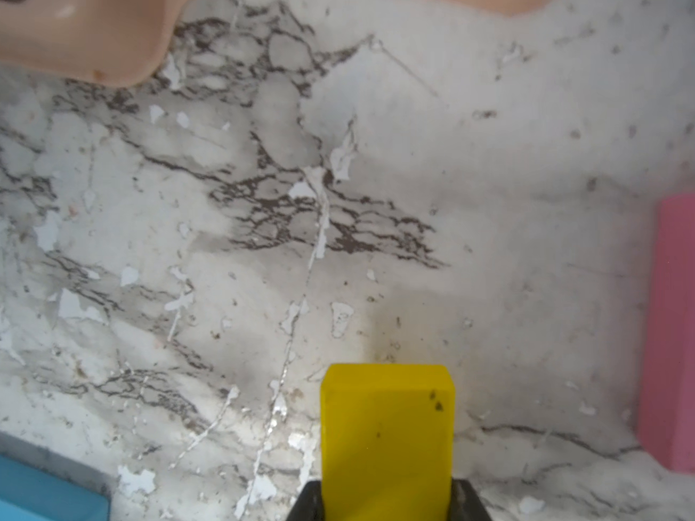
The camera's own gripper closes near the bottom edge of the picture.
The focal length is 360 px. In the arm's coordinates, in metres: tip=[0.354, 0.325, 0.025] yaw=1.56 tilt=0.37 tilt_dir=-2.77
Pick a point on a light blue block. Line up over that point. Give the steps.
Light blue block: at (17, 517)
Going straight down, the gripper lands at: (380, 505)
Gap right in the picture ≈ -0.123 m
Gap up in the picture ≈ -0.020 m
Picture right, in the arm's axes = (cos(yaw), sin(yaw)) = (cos(1.56), sin(1.56)) = (0.011, 1.000)
Picture up, in the arm's axes = (-sin(yaw), cos(yaw)) = (-1.000, 0.011)
Move = gap right * picture right + gap up * picture up = -0.123 * (0.011, 1.000) + (-0.020) * (-1.000, 0.011) = (0.019, -0.123) m
Target = tip + move = (0.354, 0.325) + (0.019, -0.123) = (0.373, 0.202) m
Length of the move = sqrt(0.019^2 + (-0.123)^2) = 0.124 m
Lined up to begin with (within 0.02 m)? 0.124 >= 0.02, so no
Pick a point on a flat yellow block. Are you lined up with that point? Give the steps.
Flat yellow block: at (387, 453)
Going straight down, the gripper lands at: (380, 505)
Gap right in the picture ≈ 0.003 m
Gap up in the picture ≈ 0.021 m
Picture right, in the arm's axes = (cos(yaw), sin(yaw)) = (cos(1.56), sin(1.56)) = (0.011, 1.000)
Picture up, in the arm's axes = (-sin(yaw), cos(yaw)) = (-1.000, 0.011)
Move = gap right * picture right + gap up * picture up = 0.003 * (0.011, 1.000) + 0.021 * (-1.000, 0.011) = (-0.021, 0.003) m
Target = tip + move = (0.354, 0.325) + (-0.021, 0.003) = (0.333, 0.328) m
Length of the move = sqrt((-0.021)^2 + 0.003^2) = 0.021 m
Lined up (within 0.02 m)? 0.021 >= 0.02, so no
